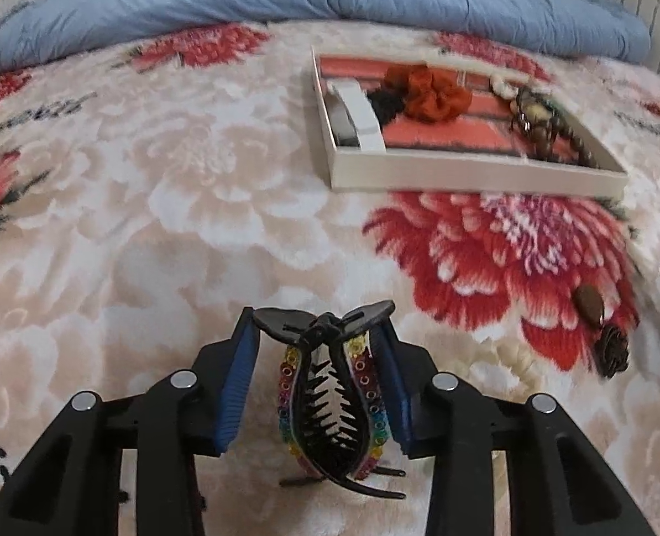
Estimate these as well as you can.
distance camera to the surface at x=66, y=395 (cm): 12.9
more distant of the surface at x=165, y=311 / the surface at x=157, y=162: surface at x=157, y=162
the surface at x=379, y=348 depth estimate (cm): 9.8
